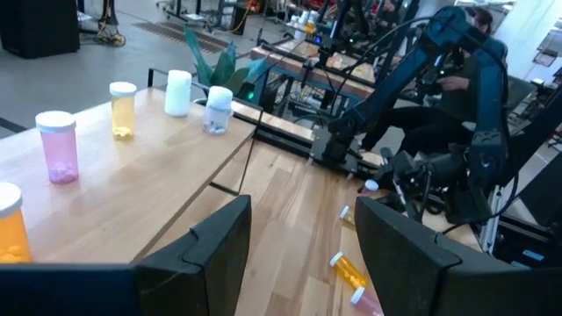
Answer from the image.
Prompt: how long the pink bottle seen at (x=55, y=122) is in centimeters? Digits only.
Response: 6.6

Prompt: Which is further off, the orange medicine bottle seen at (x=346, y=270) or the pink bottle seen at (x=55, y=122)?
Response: orange medicine bottle

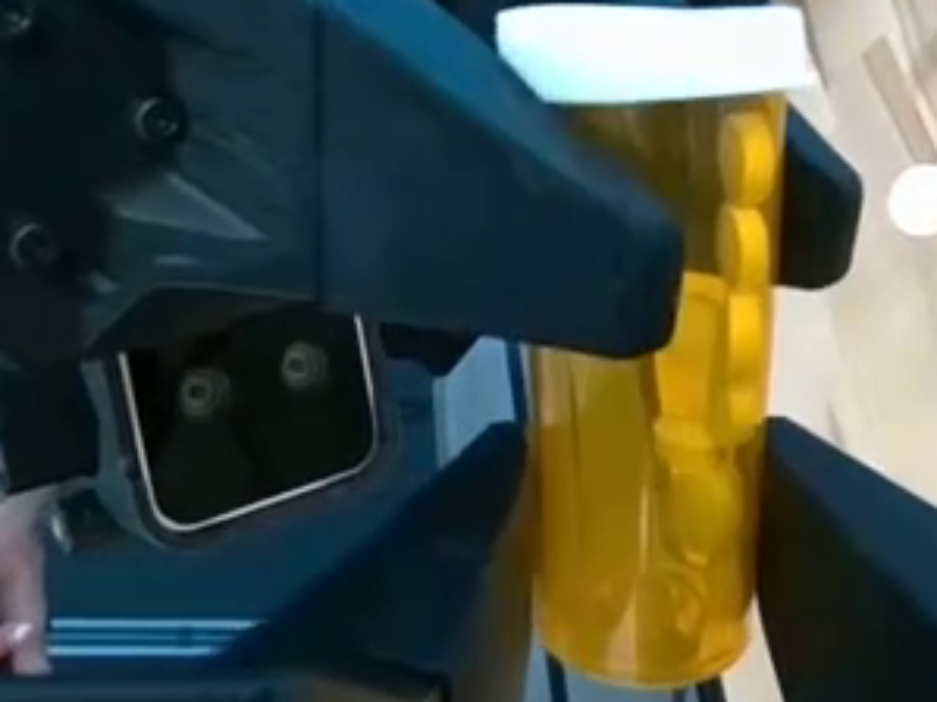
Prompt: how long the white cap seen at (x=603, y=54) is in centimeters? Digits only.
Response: 2.8

